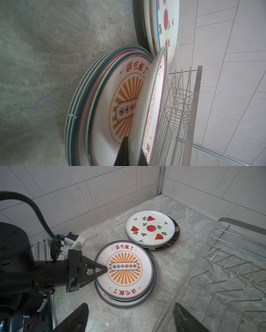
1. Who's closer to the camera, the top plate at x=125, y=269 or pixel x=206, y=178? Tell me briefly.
The top plate at x=125, y=269 sits closer.
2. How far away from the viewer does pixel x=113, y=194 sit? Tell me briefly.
20.3 inches from the camera.
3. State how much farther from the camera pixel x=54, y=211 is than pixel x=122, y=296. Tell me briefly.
6.6 inches more distance.
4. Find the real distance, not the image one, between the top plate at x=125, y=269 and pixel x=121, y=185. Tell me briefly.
My estimate is 17.8 inches.
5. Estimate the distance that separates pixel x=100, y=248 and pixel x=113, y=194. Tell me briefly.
roughly 12.1 inches
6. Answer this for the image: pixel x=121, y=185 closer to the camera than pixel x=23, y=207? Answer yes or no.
no
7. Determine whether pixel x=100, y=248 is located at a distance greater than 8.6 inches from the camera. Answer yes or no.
yes
